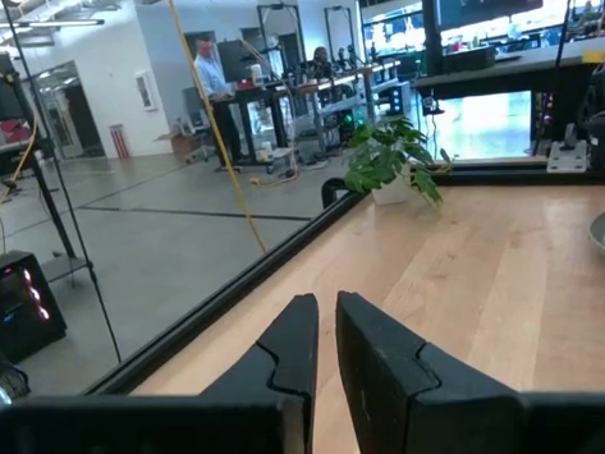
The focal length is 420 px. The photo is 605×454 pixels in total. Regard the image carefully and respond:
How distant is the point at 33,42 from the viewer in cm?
428.9

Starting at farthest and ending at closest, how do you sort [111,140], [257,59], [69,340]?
[111,140] → [257,59] → [69,340]

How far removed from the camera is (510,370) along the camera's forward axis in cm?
31.5

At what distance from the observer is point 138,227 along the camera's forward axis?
10.313 ft

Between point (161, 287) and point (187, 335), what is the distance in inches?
71.06

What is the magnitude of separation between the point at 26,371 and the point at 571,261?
192.2 centimetres

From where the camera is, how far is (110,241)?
2.929m

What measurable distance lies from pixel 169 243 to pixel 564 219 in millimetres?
2484

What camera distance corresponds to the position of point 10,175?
189.9 centimetres

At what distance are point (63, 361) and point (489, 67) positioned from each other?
1852mm

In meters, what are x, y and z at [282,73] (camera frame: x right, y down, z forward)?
(-0.202, -1.467, 3.959)

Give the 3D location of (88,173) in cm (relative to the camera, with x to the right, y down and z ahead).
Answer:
(-264.7, -66.5, 498.5)

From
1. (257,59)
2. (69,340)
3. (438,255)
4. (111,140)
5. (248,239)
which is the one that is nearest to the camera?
(438,255)

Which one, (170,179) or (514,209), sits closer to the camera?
(514,209)

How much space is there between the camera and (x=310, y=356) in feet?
0.235

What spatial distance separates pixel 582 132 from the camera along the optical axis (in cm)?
72.6

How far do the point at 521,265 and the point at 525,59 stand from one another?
35.37 inches

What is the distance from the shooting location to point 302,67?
3.818 meters

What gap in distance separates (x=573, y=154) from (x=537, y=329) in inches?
17.82

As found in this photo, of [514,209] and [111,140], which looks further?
[111,140]

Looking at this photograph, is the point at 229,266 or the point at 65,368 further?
the point at 229,266

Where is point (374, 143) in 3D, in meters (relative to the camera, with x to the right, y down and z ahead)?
(0.111, -0.130, 0.653)

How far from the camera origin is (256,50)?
156.45 inches
